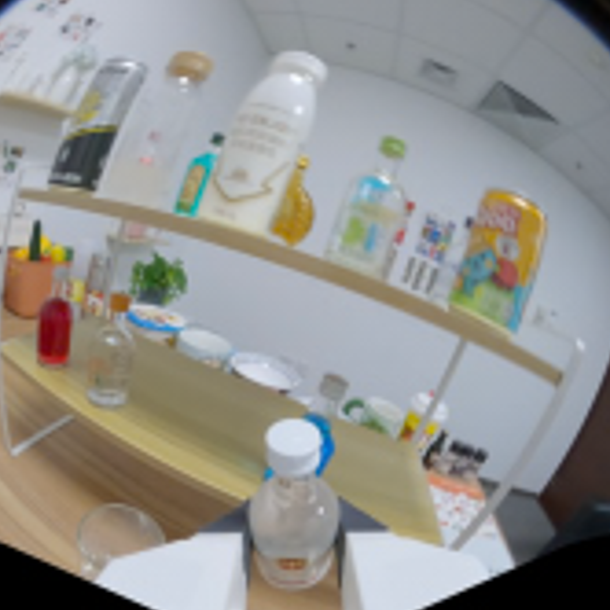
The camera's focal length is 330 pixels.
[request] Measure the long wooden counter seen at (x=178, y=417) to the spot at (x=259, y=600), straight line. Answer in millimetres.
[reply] approximately 218 millimetres
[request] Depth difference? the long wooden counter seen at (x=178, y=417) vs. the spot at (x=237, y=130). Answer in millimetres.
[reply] approximately 77 millimetres
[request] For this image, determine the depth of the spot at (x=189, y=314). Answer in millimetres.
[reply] approximately 2156 millimetres
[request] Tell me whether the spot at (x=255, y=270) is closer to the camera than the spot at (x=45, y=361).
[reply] no
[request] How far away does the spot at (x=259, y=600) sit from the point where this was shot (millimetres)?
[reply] approximately 221 millimetres
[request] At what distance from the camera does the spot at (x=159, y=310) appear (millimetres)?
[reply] approximately 688 millimetres
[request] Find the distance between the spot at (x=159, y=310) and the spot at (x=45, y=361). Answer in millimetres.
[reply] approximately 464 millimetres
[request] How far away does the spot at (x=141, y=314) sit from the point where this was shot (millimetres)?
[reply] approximately 627 millimetres
